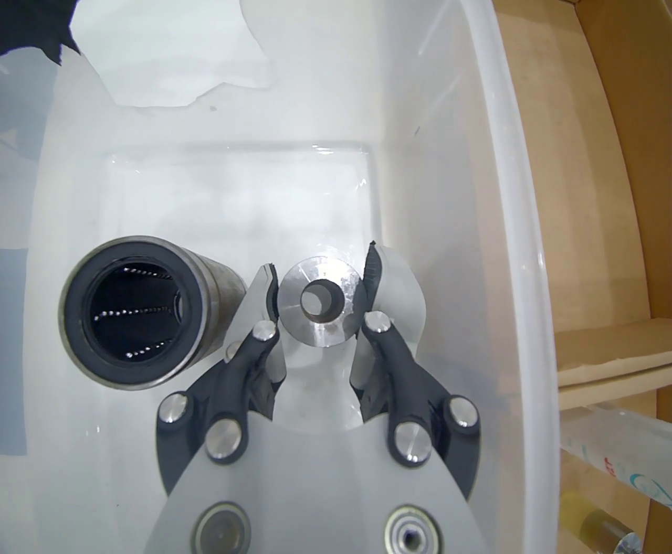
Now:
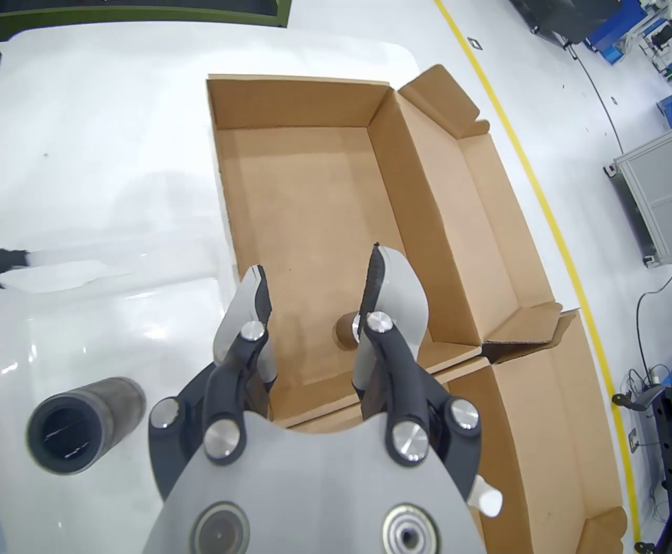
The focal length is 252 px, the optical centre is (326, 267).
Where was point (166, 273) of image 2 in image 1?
[302, 133]
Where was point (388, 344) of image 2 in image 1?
on the gripper
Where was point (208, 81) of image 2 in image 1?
out of view
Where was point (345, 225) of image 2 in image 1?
[551, 121]
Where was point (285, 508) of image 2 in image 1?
on the gripper
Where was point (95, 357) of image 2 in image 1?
[194, 229]
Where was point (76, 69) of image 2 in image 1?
out of view
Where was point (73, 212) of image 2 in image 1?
[191, 40]
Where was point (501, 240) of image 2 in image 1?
out of view
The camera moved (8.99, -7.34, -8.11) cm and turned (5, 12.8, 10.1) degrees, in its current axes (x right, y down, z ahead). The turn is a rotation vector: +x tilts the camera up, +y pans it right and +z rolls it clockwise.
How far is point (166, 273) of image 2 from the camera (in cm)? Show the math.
In image 1: (302, 133)
Lens distortion: small
Without the rotation = (302, 133) rotated by (-5, -12.8, -10.1) degrees = (223, 165)
Disparity in y = 165 - 273 = -108 px
Pixels from centre = 165 - 267 = -102 px
Depth = (focal length * move down - pixels from centre * move ahead) / disparity = (252 * (-7.34) - (-102) * (-8.11)) / (-108) = (-1849.68 - 827.22) / (-108) = -2676.9 / (-108) = 24.8 cm
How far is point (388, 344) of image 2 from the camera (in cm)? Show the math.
In image 1: it moves with the camera, so can't triangulate
Depth ≈ 8.2 cm
